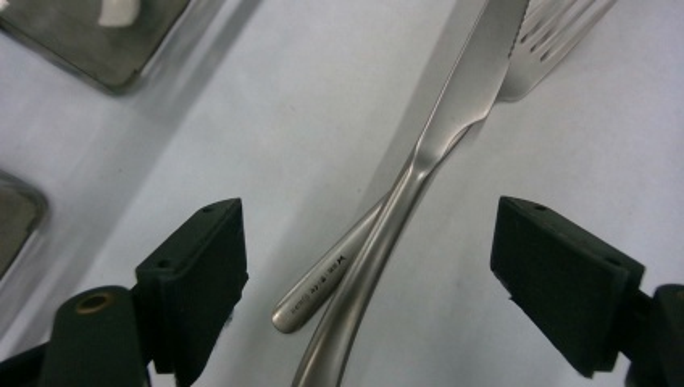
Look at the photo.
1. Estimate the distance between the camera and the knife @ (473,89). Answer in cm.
15.0 centimeters
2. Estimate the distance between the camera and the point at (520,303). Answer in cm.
9.0 centimeters
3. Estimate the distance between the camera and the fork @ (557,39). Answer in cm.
15.7 centimeters
